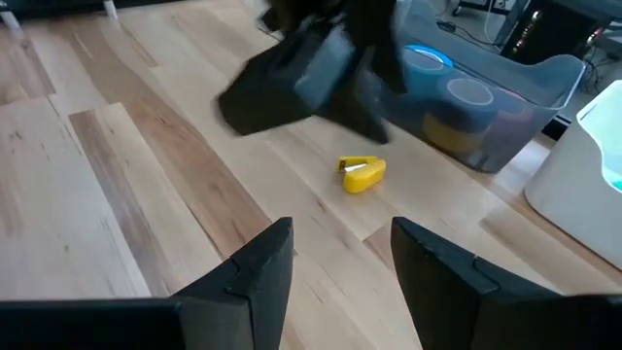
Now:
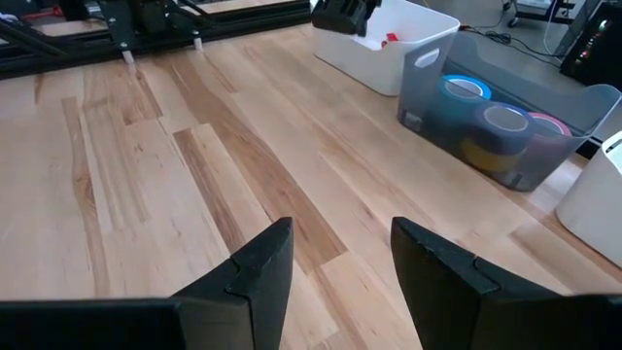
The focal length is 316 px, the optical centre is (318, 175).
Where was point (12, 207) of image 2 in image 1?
out of view
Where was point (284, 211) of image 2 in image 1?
[215, 209]
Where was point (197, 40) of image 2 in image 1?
[109, 4]
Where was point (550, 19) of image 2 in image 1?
[489, 10]
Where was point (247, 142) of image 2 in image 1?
[170, 125]
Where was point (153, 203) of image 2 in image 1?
[30, 209]
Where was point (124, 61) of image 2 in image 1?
[5, 26]
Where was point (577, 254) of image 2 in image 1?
[550, 239]
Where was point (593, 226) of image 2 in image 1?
[566, 207]
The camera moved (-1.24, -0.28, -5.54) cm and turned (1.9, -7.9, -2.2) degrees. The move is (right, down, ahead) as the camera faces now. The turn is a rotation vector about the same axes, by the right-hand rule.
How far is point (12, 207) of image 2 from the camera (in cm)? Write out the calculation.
Match in image 1: out of view, so can't triangulate
Estimated depth ≈ 28.2 cm
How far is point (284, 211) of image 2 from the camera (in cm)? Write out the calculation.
Match in image 1: (215, 209)
Lens distortion: small
With the camera's turn undone = (215, 209) rotated by (-1.9, 7.9, 2.2) degrees = (260, 215)
Shift in x = 260 − 284 = -24 px
Pixels from centre = 260 − 318 = -58 px
Depth = (focal length × move right − pixels from centre × move ahead) ÷ shift = (316 × (-1.24) − (-58) × (-5.54)) ÷ (-24) = (-391.84 − 321.32) ÷ (-24) = -713.16 ÷ (-24) = 29.7 cm
